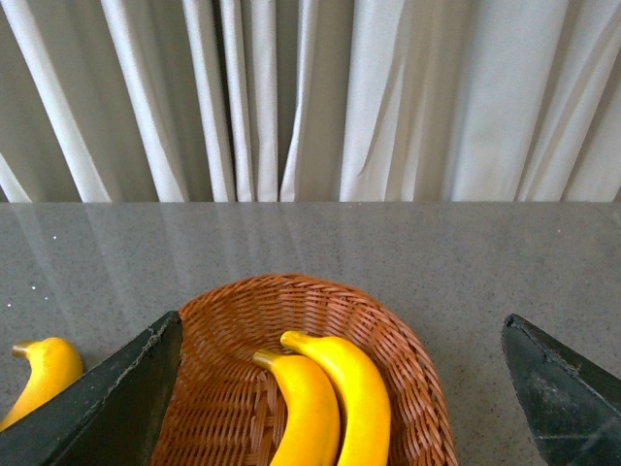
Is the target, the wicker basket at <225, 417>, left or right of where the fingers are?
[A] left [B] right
[A]
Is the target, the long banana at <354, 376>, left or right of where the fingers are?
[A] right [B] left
[A]
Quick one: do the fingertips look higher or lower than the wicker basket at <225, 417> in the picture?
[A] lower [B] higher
[B]
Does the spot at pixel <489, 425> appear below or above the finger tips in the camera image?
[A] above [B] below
[B]
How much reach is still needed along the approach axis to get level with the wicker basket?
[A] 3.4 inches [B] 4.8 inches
[B]
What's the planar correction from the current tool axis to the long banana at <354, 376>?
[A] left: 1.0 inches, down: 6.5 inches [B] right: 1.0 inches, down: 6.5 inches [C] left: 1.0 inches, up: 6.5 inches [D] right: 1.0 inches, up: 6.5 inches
[B]
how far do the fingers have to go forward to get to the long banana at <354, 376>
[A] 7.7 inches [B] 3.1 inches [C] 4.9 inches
[C]
